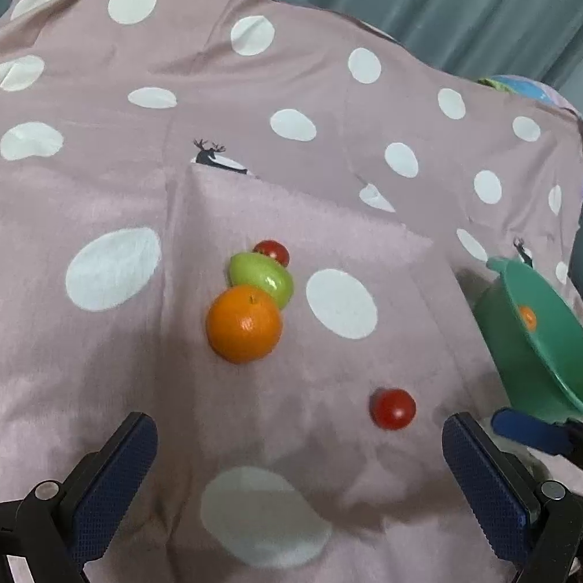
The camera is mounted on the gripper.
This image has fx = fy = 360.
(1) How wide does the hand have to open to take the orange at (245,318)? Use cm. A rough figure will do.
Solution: Roughly 4 cm.
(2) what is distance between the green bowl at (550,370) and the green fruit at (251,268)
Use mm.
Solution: Roughly 253 mm.
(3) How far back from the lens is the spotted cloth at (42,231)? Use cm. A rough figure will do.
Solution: Roughly 20 cm.
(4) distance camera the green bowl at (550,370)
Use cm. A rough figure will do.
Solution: Roughly 24 cm.
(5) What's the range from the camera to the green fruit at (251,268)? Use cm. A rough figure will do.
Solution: Roughly 24 cm.
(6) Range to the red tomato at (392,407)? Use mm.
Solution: Roughly 227 mm.
